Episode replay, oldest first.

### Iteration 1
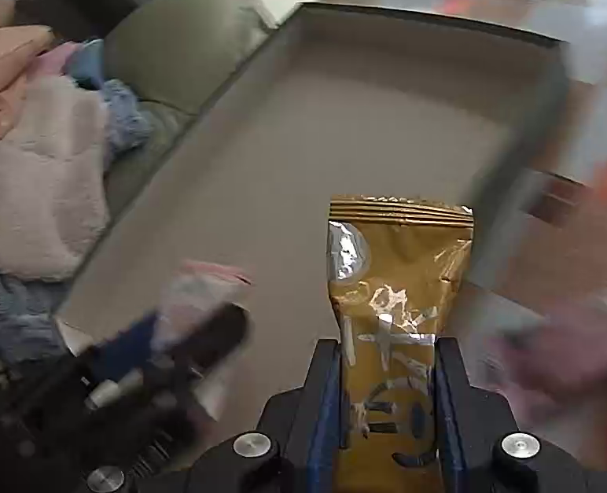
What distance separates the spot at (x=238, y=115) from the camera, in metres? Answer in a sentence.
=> Seen from the camera, the spot at (x=238, y=115) lies at a depth of 0.328 metres.
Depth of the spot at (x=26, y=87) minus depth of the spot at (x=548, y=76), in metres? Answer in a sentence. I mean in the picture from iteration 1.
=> The camera's distance to the spot at (x=26, y=87) is greater than its distance to the spot at (x=548, y=76) by 0.470 metres.
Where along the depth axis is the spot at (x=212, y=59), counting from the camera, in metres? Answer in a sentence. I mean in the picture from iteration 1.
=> From the lens, the spot at (x=212, y=59) is about 0.645 metres away.

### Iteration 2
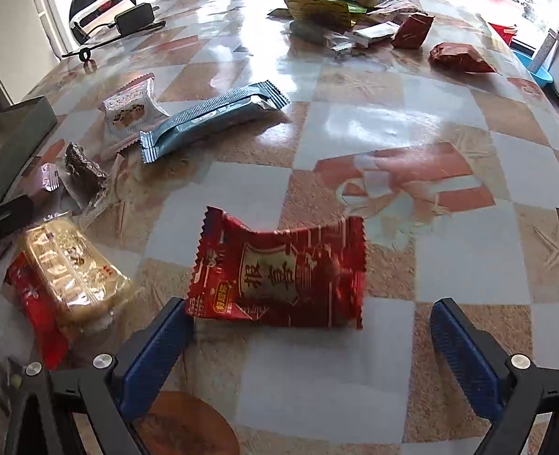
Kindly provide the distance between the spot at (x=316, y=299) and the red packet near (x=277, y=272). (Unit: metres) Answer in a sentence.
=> The distance from the spot at (x=316, y=299) to the red packet near (x=277, y=272) is 0.017 metres.
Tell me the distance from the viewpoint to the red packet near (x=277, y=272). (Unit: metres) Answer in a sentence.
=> The picture puts the red packet near (x=277, y=272) at a depth of 0.104 metres.
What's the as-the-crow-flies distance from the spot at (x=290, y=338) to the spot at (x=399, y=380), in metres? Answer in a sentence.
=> The Euclidean distance from the spot at (x=290, y=338) to the spot at (x=399, y=380) measures 0.047 metres.

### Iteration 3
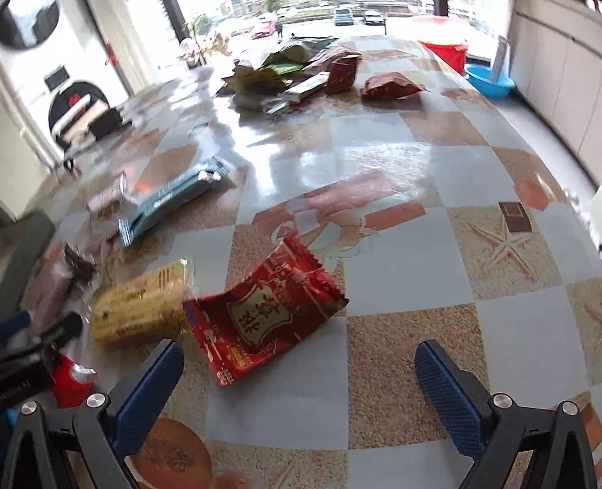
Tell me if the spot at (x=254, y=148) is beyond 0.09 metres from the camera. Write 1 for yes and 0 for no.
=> 1
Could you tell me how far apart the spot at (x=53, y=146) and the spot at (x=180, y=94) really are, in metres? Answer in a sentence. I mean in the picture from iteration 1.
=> The spot at (x=53, y=146) and the spot at (x=180, y=94) are 0.201 metres apart.
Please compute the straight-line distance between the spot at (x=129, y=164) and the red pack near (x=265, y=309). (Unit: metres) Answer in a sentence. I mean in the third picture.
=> The straight-line distance between the spot at (x=129, y=164) and the red pack near (x=265, y=309) is 0.276 metres.
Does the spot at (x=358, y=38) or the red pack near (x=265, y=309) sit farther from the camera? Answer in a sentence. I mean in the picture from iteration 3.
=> As for the spot at (x=358, y=38) and the red pack near (x=265, y=309), the farther away is the spot at (x=358, y=38).
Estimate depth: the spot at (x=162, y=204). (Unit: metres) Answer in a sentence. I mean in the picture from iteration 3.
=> The distance from the camera to the spot at (x=162, y=204) is 0.181 metres.
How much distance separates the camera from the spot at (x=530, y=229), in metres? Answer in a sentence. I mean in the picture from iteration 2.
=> The spot at (x=530, y=229) lies at roughly 0.115 metres from the camera.
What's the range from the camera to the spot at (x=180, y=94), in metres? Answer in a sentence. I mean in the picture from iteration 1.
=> The spot at (x=180, y=94) appears at a camera distance of 0.642 metres.
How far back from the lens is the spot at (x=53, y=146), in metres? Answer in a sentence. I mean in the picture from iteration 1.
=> The camera sees the spot at (x=53, y=146) at a depth of 0.621 metres.
